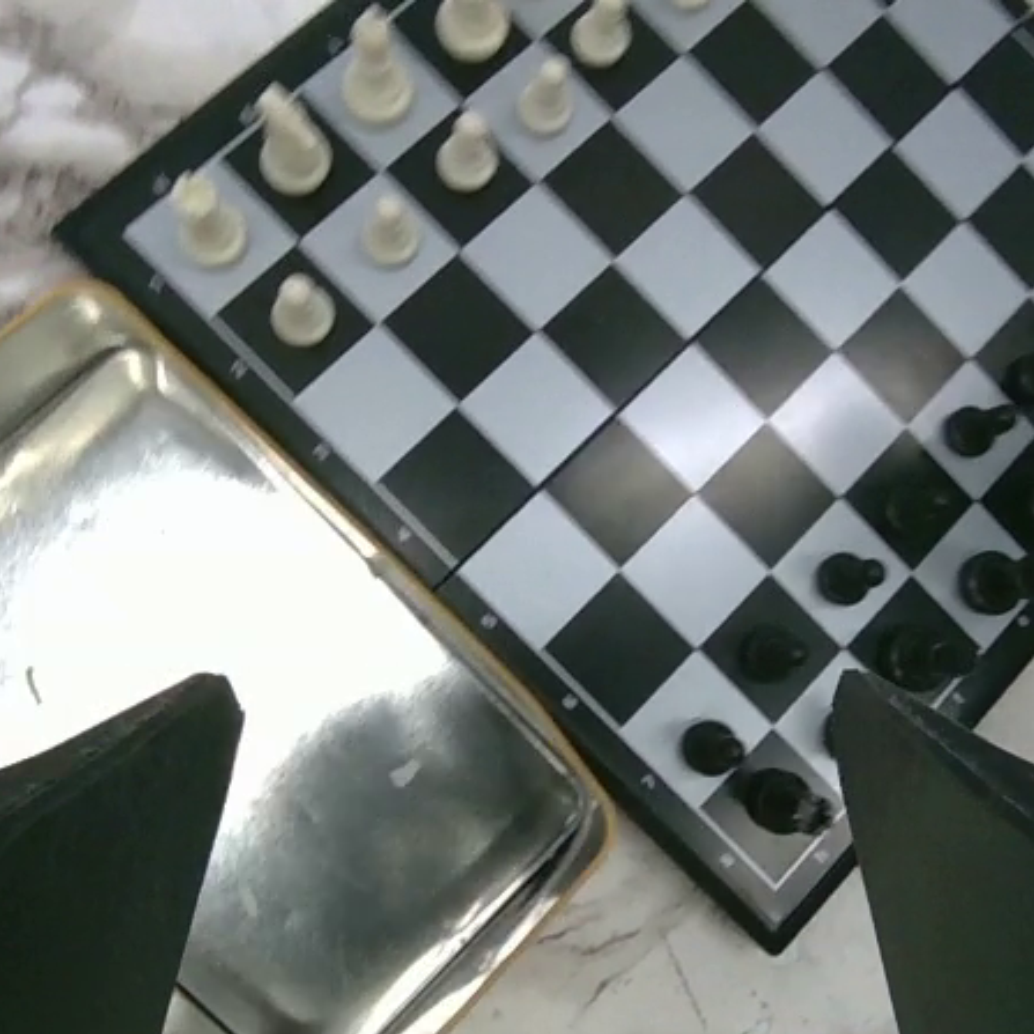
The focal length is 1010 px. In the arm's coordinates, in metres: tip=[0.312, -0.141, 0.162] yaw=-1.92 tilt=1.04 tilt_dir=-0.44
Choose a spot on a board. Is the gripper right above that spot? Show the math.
Board: at (616, 405)
Spot straight below the gripper: (469, 711)
Gap right in the picture: about 0.040 m
Gap up in the picture: about 0.087 m
Picture right, in the arm's axes = (cos(yaw), sin(yaw)) = (cos(-1.92), sin(-1.92)) = (-0.342, -0.940)
Picture up, in the arm's axes = (-sin(yaw), cos(yaw)) = (0.940, -0.342)
Move = gap right * picture right + gap up * picture up = 0.040 * (-0.342, -0.940) + 0.087 * (0.940, -0.342) = (0.068, -0.067) m
New position = tip + move = (0.312, -0.141) + (0.068, -0.067) = (0.380, -0.208) m
Distance to move = sqrt(0.068^2 + (-0.067)^2) = 0.095 m
Lined up (within 0.02 m)? 0.095 >= 0.02, so no
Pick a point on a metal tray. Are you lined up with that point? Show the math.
Metal tray: at (63, 544)
Spot straight below the gripper: (469, 711)
Gap right in the picture: about -0.111 m
Gap up in the picture: about 0.045 m
Picture right, in the arm's axes = (cos(yaw), sin(yaw)) = (cos(-1.92), sin(-1.92)) = (-0.342, -0.940)
Picture up, in the arm's axes = (-sin(yaw), cos(yaw)) = (0.940, -0.342)
Move = gap right * picture right + gap up * picture up = -0.111 * (-0.342, -0.940) + 0.045 * (0.940, -0.342) = (0.080, 0.089) m
New position = tip + move = (0.312, -0.141) + (0.080, 0.089) = (0.392, -0.052) m
Distance to move = sqrt(0.080^2 + 0.089^2) = 0.120 m
Lined up (within 0.02 m)? 0.120 >= 0.02, so no
